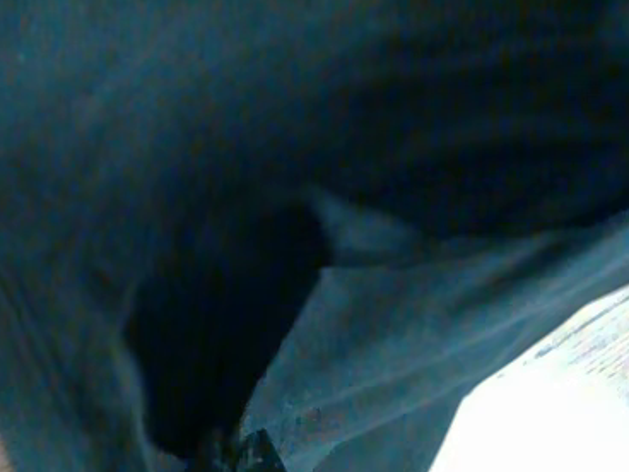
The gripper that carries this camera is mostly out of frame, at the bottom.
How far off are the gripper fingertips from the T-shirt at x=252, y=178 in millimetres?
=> 134
